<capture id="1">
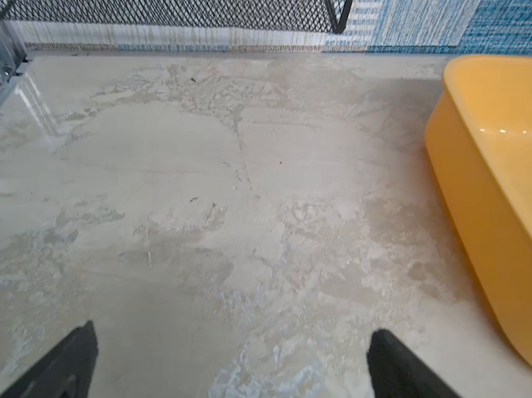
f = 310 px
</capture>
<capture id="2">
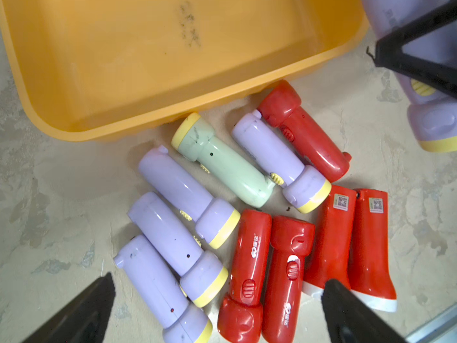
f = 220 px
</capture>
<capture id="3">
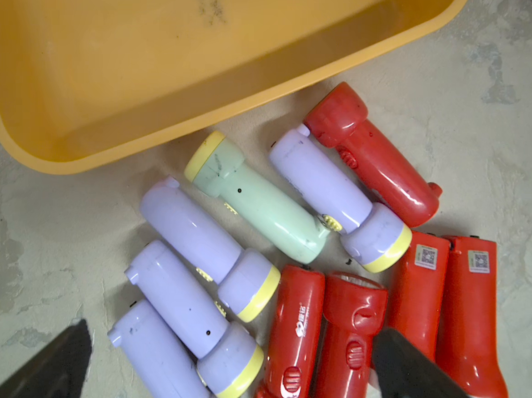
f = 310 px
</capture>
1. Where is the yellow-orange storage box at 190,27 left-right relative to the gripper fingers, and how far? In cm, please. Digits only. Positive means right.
-4
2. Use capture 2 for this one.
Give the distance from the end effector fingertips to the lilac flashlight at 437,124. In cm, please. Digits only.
17
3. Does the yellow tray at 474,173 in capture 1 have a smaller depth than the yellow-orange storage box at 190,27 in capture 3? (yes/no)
Yes.
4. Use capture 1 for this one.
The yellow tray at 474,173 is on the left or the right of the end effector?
right
